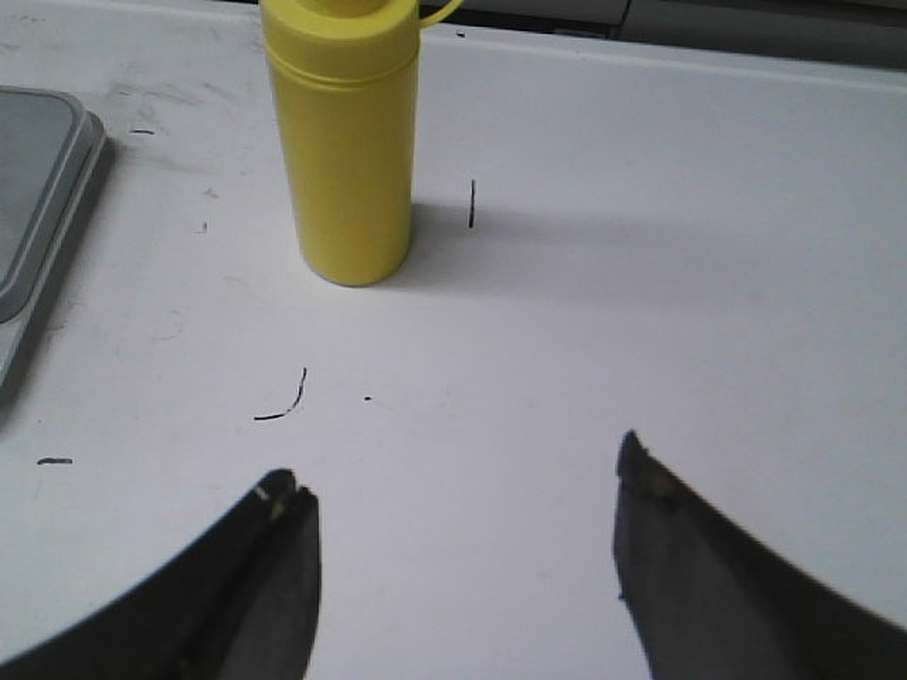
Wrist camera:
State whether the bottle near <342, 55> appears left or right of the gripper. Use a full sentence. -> Compared with the jaws, the bottle near <342, 55> is off to the left.
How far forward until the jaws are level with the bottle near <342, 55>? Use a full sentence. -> In the pointing direction, the distance still to close between the jaws and the bottle near <342, 55> is 0.180 m.
